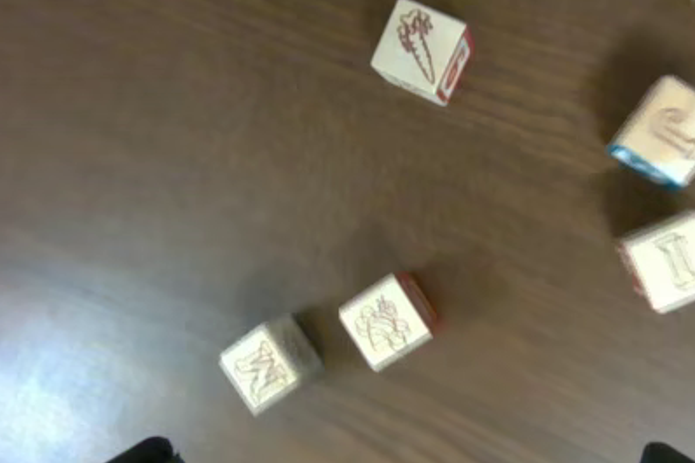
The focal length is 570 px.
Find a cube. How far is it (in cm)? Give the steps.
Pixel: (426, 46)
Opposite edges: (384, 33), (464, 69)
Size in pixels = sqrt((464 - 384)**2 + (69 - 33)**2) = 88 px
True size ~ 3.7 cm
Distance = focal length * true size / size in pixels = 570 * 3.7 / 88 = 24.0 cm
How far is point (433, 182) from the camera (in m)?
0.266
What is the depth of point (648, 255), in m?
0.218
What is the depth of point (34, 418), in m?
0.326
